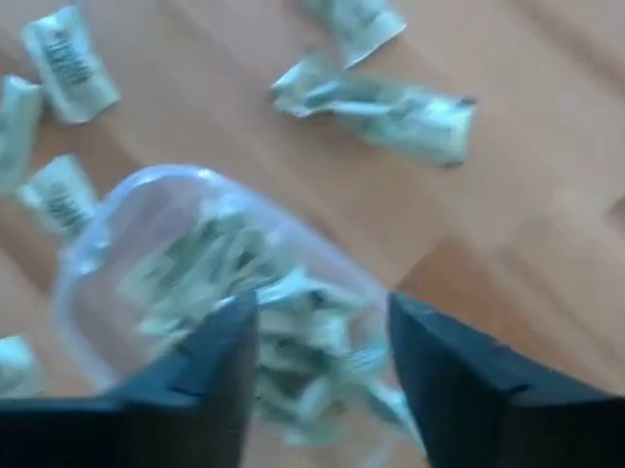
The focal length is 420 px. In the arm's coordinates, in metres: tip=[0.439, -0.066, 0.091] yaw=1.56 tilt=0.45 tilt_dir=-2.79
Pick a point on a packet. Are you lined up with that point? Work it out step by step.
Packet: pixel (77, 82)
Spot straight below the gripper: (345, 287)
Gap right in the image ~ -0.136 m
Gap up in the image ~ 0.105 m
Image right, in the arm's axes = (cos(yaw), sin(yaw)) = (cos(1.56), sin(1.56)) = (0.011, 1.000)
Image up, in the arm's axes = (-sin(yaw), cos(yaw)) = (-1.000, 0.011)
Move = gap right * image right + gap up * image up = -0.136 * (0.011, 1.000) + 0.105 * (-1.000, 0.011) = (-0.106, -0.135) m
Goal = tip + move = (0.439, -0.066) + (-0.106, -0.135) = (0.333, -0.201) m
Length of the move = sqrt((-0.106)**2 + (-0.135)**2) = 0.172 m
Lined up (within 0.02 m)? 0.172 >= 0.02, so no
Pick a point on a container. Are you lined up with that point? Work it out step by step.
Container: pixel (149, 209)
Spot straight below the gripper: (345, 287)
Gap right in the image ~ -0.096 m
Gap up in the image ~ 0.037 m
Image right, in the arm's axes = (cos(yaw), sin(yaw)) = (cos(1.56), sin(1.56)) = (0.011, 1.000)
Image up, in the arm's axes = (-sin(yaw), cos(yaw)) = (-1.000, 0.011)
Move = gap right * image right + gap up * image up = -0.096 * (0.011, 1.000) + 0.037 * (-1.000, 0.011) = (-0.038, -0.096) m
Goal = tip + move = (0.439, -0.066) + (-0.038, -0.096) = (0.401, -0.162) m
Length of the move = sqrt((-0.038)**2 + (-0.096)**2) = 0.103 m
Lined up (within 0.02 m)? 0.103 >= 0.02, so no
